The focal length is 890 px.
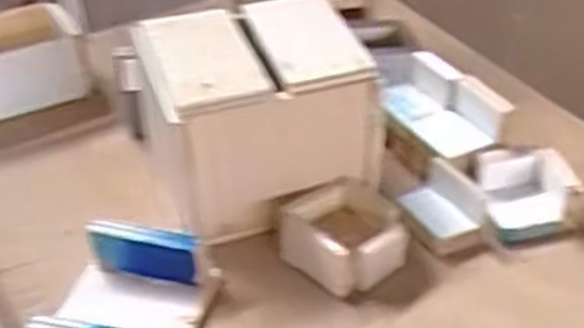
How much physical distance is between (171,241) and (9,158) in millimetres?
237

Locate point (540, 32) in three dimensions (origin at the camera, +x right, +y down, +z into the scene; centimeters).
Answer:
(30.3, -16.2, 107.0)

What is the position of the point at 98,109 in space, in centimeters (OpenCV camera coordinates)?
(-17.9, -5.0, 84.7)

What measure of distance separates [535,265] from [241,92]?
0.26m

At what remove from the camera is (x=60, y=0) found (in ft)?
2.85

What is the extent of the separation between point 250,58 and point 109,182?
18.6cm

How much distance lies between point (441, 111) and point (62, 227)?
12.83 inches

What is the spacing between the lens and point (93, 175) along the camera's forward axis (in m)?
0.77

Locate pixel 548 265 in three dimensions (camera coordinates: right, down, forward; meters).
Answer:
(0.200, 0.079, 0.676)

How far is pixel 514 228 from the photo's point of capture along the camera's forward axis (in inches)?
27.77

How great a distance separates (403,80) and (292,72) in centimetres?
17.5

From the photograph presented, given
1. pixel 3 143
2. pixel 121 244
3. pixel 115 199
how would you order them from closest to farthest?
pixel 121 244 < pixel 115 199 < pixel 3 143

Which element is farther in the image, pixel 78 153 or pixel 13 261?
pixel 78 153

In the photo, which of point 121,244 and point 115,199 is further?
point 115,199

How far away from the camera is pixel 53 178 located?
77.4 cm

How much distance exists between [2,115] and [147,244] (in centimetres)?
27.0

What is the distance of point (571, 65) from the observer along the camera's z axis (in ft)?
3.45

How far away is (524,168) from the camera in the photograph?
0.72m

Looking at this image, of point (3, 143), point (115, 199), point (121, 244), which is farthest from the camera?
point (3, 143)

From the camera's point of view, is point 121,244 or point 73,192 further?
point 73,192

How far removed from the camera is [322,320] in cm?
64.1

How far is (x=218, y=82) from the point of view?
0.63 meters

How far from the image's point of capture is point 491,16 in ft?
3.66
